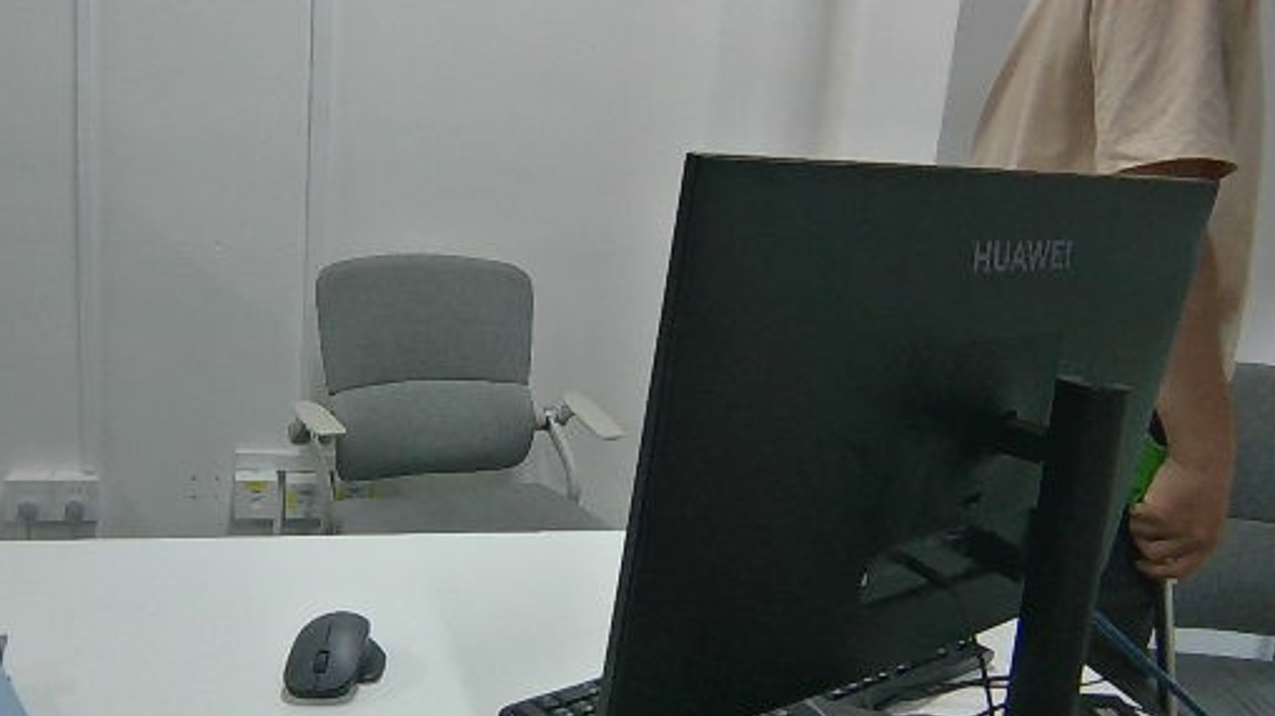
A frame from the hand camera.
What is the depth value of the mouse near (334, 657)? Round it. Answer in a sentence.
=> The distance from the camera to the mouse near (334, 657) is 0.90 m.
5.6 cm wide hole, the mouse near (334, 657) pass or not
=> No
